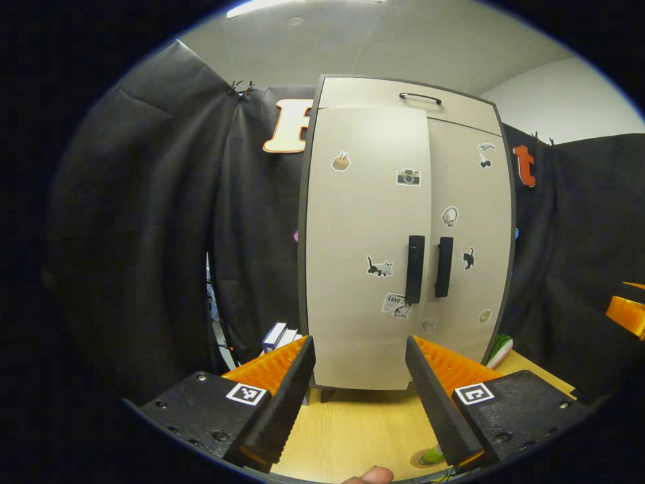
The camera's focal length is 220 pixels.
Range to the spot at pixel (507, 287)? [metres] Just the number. 0.365
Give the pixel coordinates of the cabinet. (402, 90)
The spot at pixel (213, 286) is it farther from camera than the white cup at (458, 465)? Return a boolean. can't see any white cup
